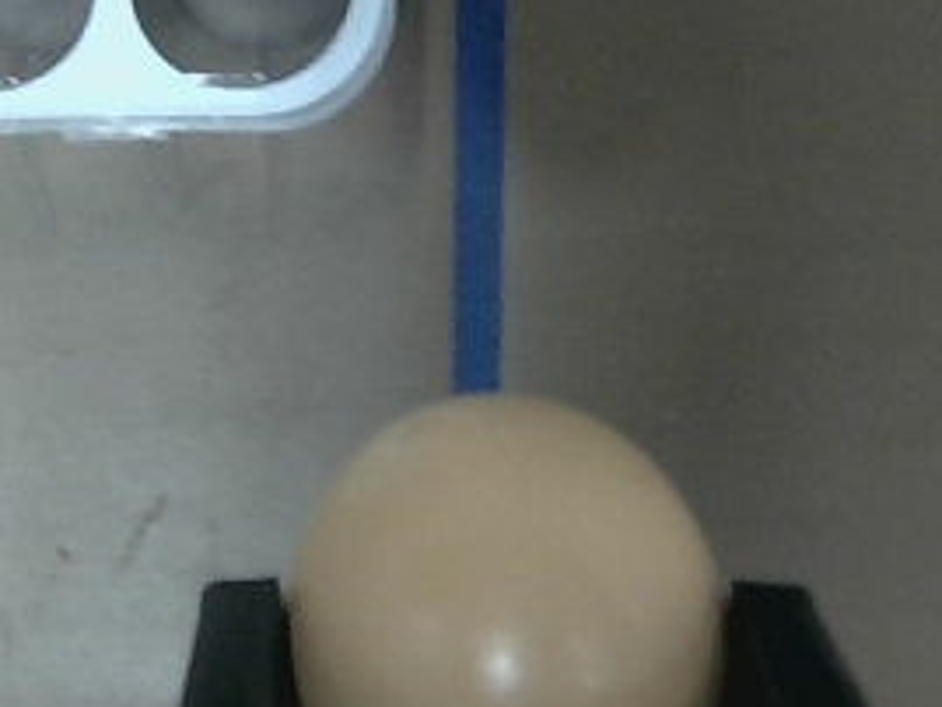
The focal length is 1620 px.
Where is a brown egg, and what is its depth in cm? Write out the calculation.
Position in the image: (506, 635)
Edges: (297, 672), (721, 619)
Apparent span = √((721 − 297)² + (672 − 619)²) = 427 px
Real span ≈ 3.8 cm
Distance from the camera = focal length × real span ÷ apparent span = 1620 × 3.8 ÷ 427 = 14.4 cm
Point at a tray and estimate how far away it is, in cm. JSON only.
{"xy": [106, 78], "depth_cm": 29.3}
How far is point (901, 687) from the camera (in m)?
0.35
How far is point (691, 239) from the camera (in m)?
0.33
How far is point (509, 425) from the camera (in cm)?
15.3
